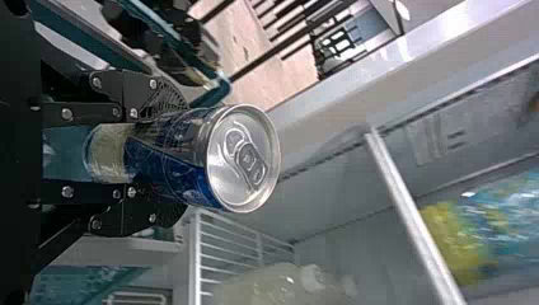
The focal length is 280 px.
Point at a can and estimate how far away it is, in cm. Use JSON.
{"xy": [202, 154], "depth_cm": 11.7}
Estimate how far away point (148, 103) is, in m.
0.15
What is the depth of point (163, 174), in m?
0.13
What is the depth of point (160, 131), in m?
0.14
